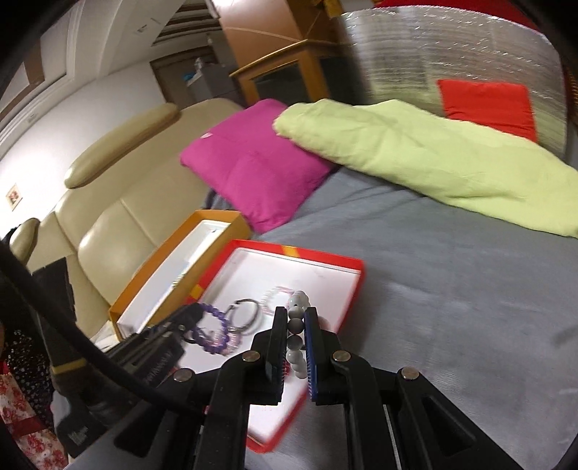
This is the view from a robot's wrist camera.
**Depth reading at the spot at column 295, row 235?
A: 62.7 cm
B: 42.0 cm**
B

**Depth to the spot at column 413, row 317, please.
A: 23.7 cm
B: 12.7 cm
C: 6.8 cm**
A

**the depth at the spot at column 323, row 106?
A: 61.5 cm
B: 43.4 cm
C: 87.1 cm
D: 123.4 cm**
B

